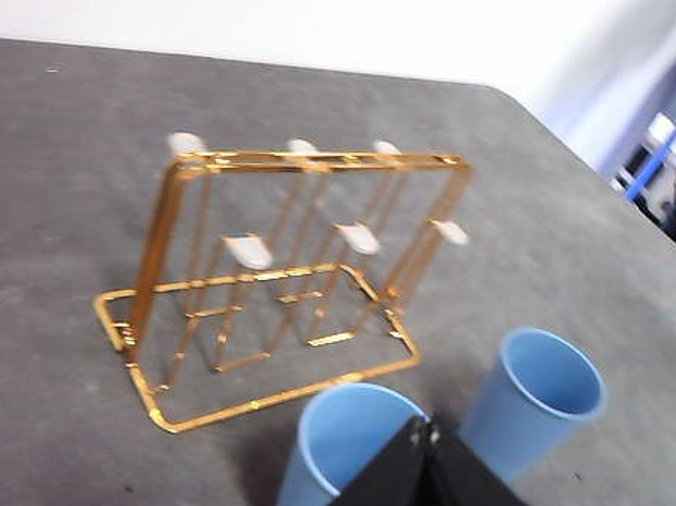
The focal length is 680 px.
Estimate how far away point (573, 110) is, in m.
1.420
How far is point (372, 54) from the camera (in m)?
0.987
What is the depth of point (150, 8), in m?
0.747
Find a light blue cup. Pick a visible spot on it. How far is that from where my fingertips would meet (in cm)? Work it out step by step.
Where the fingertips would meet: pixel (424, 439), depth ~ 13.3 cm
Light blue cup: pixel (565, 397), depth ~ 49.5 cm
Forward = object depth - fingertip depth = 49.5 - 13.3 = 36.2 cm
Right of the fingertips ~ 10.3 cm
Down from the fingertips ~ 4.3 cm
Straight-line distance = sqrt(forward**2 + right**2 + down**2) = sqrt(36.2**2 + 10.3**2 + 4.3**2) = 37.9 cm
